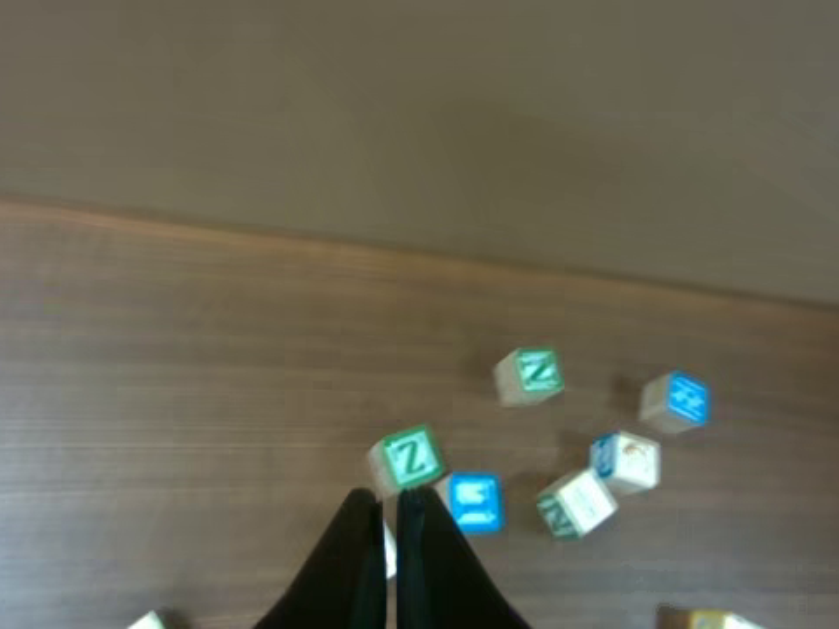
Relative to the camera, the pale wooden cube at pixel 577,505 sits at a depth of 13.3 inches.
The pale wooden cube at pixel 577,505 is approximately 1.6 inches in width.
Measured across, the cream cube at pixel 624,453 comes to 1.6 inches.
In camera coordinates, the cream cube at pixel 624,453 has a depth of 14.2 inches.
